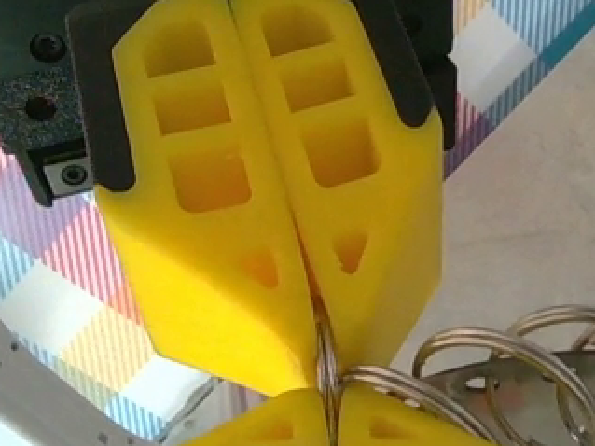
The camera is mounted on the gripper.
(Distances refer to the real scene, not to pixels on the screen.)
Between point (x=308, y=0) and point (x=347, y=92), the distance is 1.7 centimeters.
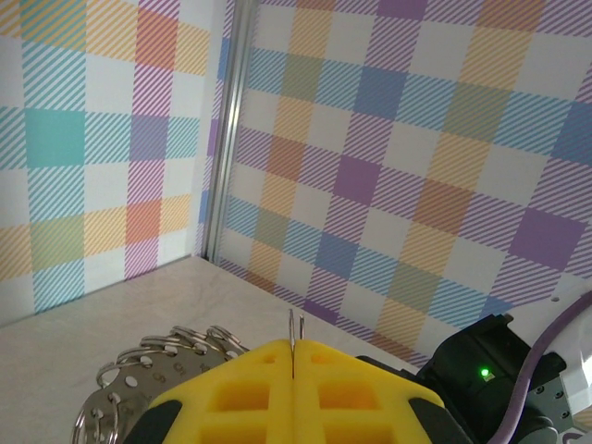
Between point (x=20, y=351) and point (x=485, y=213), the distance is 78.9 centimeters.
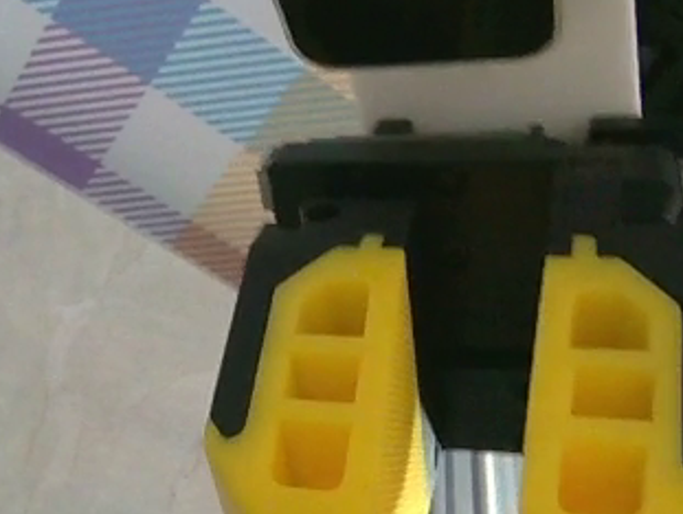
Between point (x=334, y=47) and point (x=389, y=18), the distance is 1.0 centimeters.
